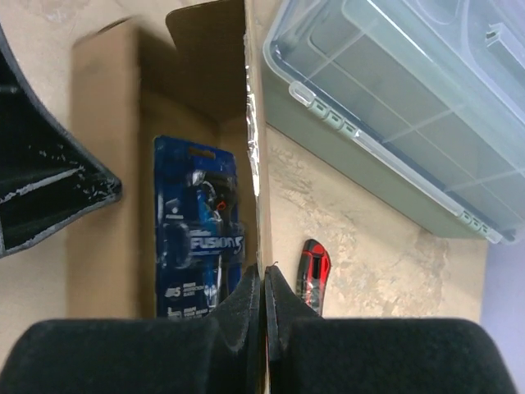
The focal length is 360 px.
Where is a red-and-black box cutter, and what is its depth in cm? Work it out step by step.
Position in the image: (316, 263)
Edges: (298, 273), (327, 279)
Size in the image = sqrt((327 - 298)^2 + (279 - 273)^2) = 30 px
Physical size ≈ 3.7 cm
Depth = focal length * physical size / size in the image = 360 * 3.7 / 30 = 44.4 cm
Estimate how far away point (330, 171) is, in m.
0.48
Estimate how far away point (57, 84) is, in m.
0.34
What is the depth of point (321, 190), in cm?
47.3
